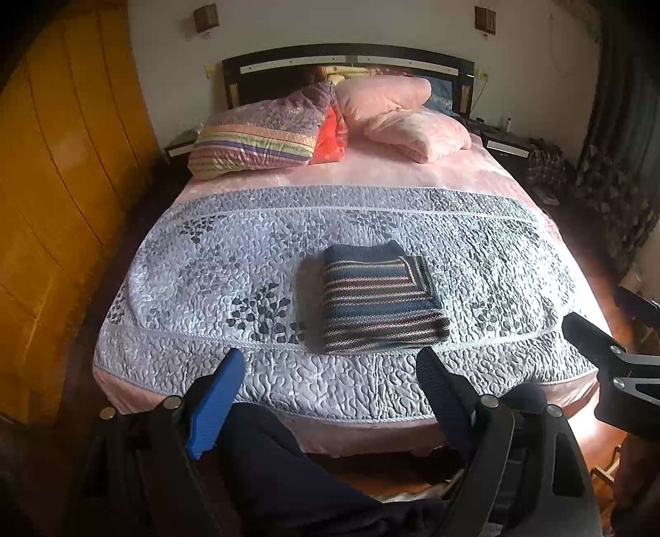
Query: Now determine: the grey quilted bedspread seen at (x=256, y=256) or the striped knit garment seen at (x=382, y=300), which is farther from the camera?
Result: The grey quilted bedspread is further.
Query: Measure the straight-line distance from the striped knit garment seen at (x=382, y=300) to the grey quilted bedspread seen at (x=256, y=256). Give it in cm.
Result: Roughly 38.5 cm in a straight line.
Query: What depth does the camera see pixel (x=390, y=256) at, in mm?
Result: Roughly 633 mm.
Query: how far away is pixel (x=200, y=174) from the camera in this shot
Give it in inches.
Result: 39.6 in, roughly.
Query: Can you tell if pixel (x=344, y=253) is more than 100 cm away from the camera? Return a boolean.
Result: false
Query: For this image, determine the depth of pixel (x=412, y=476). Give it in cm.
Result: 69.0 cm, roughly.
